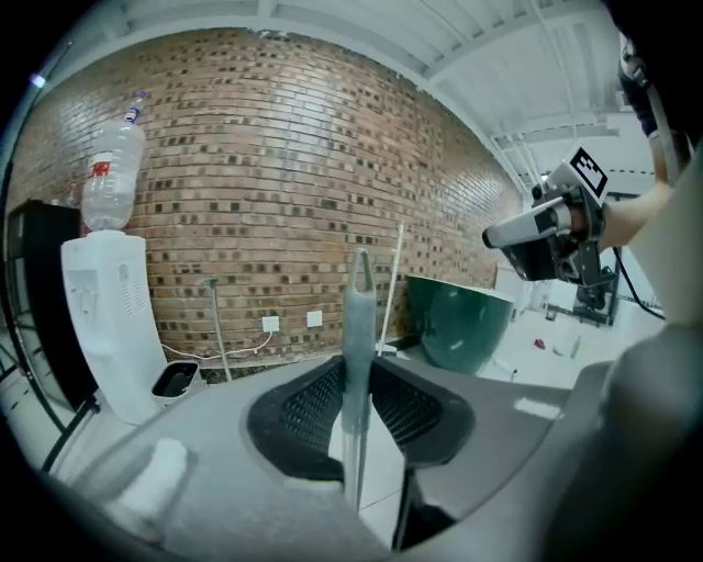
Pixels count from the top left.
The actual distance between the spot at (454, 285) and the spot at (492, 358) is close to 1067 mm.
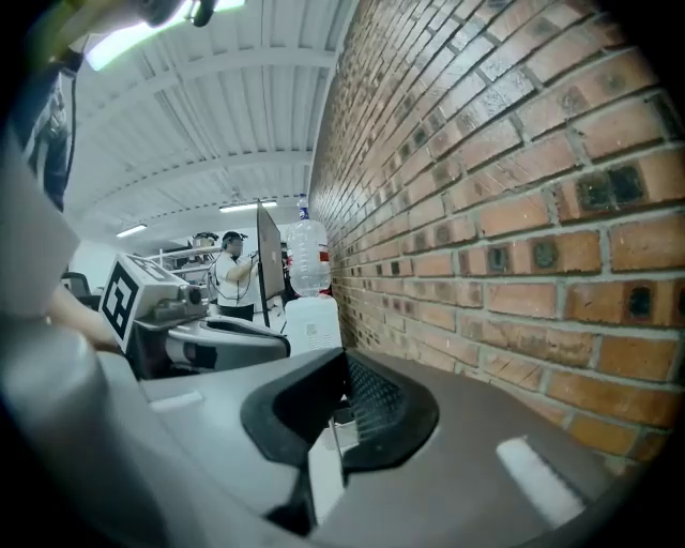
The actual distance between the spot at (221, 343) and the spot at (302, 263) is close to 793 mm.
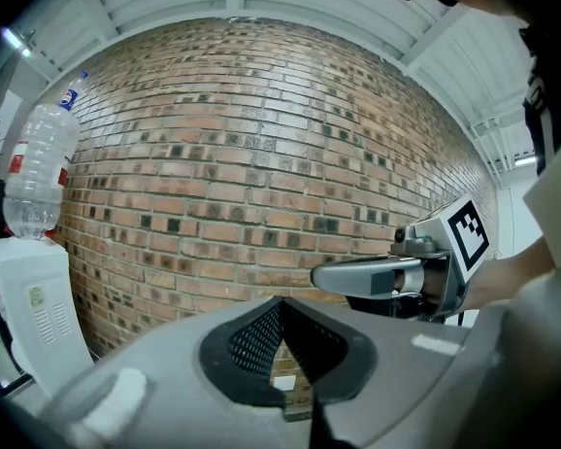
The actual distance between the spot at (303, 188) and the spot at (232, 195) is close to 223 mm.
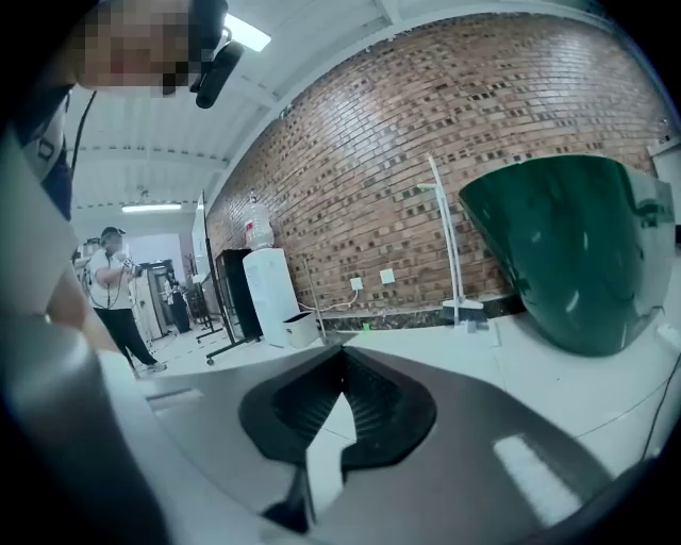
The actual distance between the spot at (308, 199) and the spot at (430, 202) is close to 968 mm.
